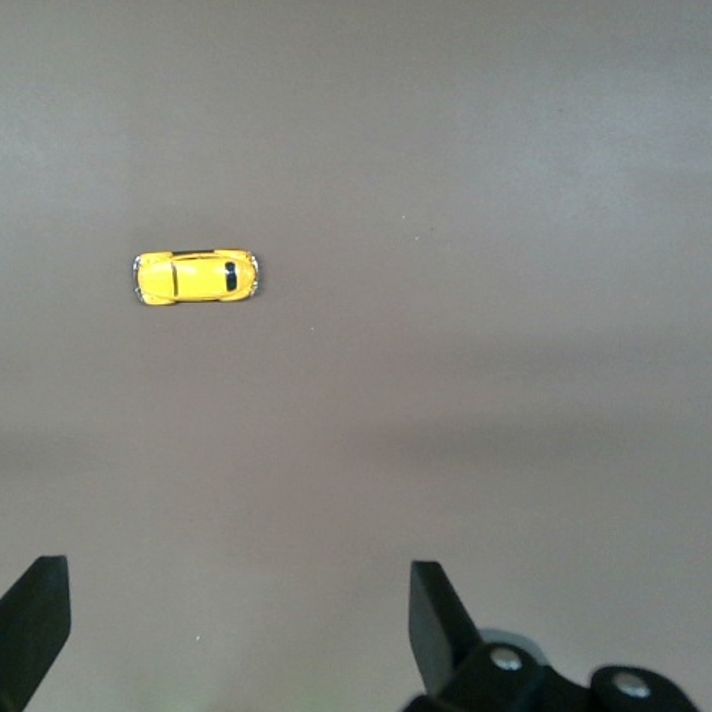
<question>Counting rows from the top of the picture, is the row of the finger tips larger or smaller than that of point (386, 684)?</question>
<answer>smaller</answer>
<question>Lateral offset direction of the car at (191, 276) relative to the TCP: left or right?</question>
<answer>left</answer>
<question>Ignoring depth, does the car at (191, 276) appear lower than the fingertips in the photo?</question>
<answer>no</answer>
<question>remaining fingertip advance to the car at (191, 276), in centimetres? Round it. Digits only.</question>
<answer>36</answer>
